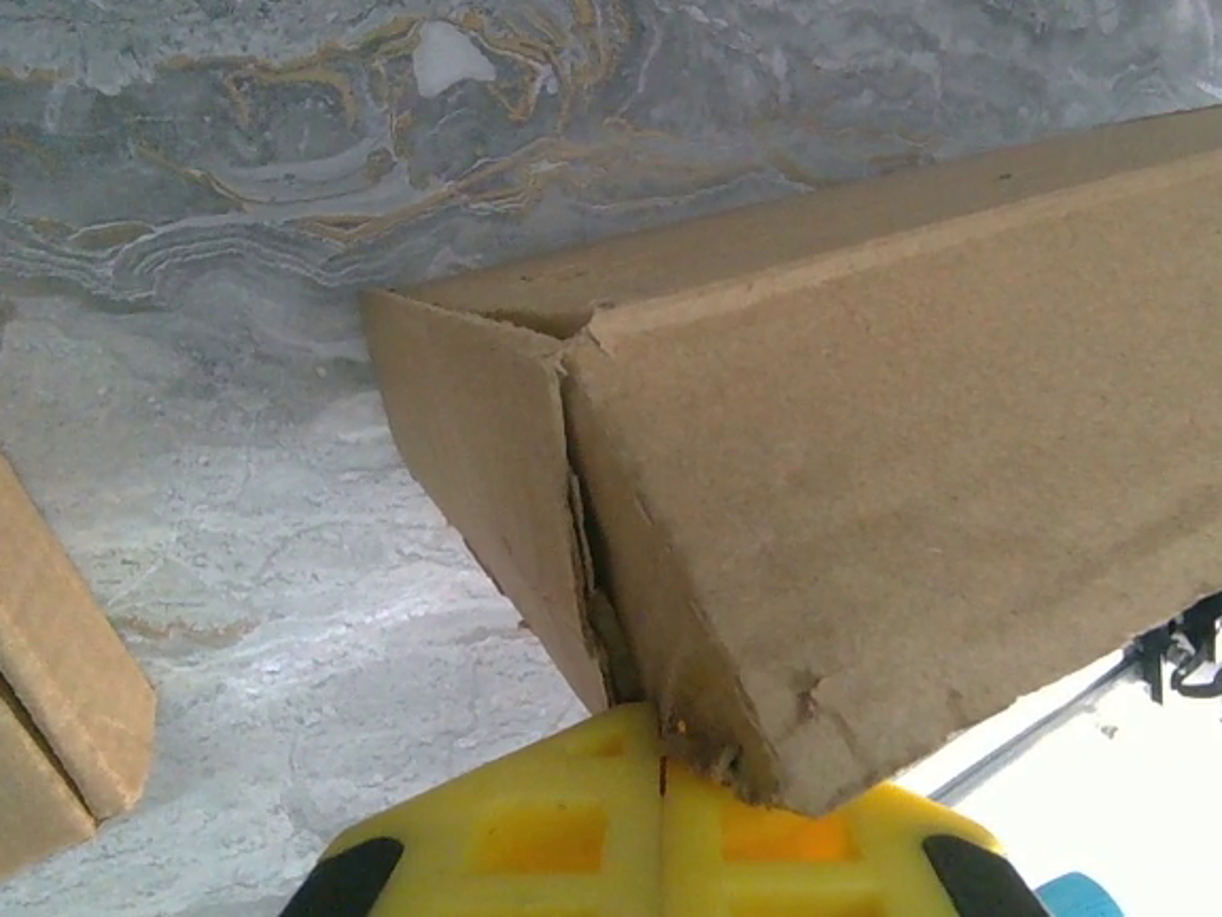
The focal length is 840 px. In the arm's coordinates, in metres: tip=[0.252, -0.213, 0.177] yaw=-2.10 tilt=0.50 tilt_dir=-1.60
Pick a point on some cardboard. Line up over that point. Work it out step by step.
Cardboard: pixel (826, 470)
Where the gripper would land: (598, 682)
Gap right in the picture ≈ 0.015 m
Gap up in the picture ≈ 0.033 m
Picture right, in the arm's axes = (cos(yaw), sin(yaw)) = (cos(-2.10), sin(-2.10)) = (-0.505, -0.863)
Picture up, in the arm's axes = (-sin(yaw), cos(yaw)) = (0.863, -0.505)
Move = gap right · picture right + gap up · picture up = 0.015 · (-0.505, -0.863) + 0.033 · (0.863, -0.505) = (0.021, -0.030) m
Target = tip + move = (0.252, -0.213) + (0.021, -0.030) = (0.273, -0.243) m
Length of the move = √(0.021² + (-0.030)²) = 0.037 m
Already lined up (within 0.02 m)? 0.037 ≥ 0.02, so no
